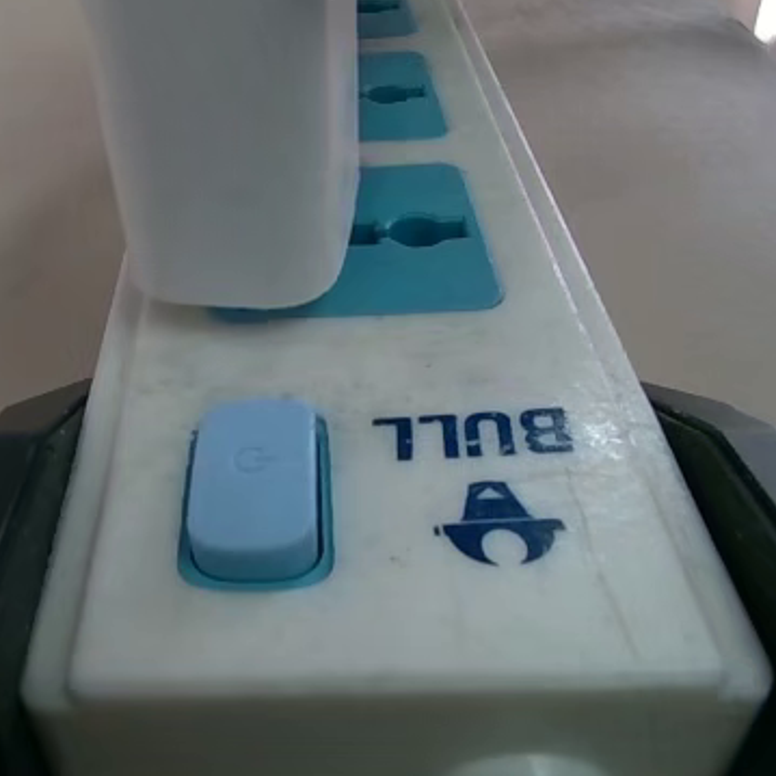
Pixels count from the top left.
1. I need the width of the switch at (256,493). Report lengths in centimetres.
1.1 centimetres or so.
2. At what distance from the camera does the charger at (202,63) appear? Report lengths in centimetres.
The depth is 7.2 centimetres.
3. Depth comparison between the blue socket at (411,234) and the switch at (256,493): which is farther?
The blue socket is more distant.
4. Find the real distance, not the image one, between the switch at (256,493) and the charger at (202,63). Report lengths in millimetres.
Approximately 36 millimetres.
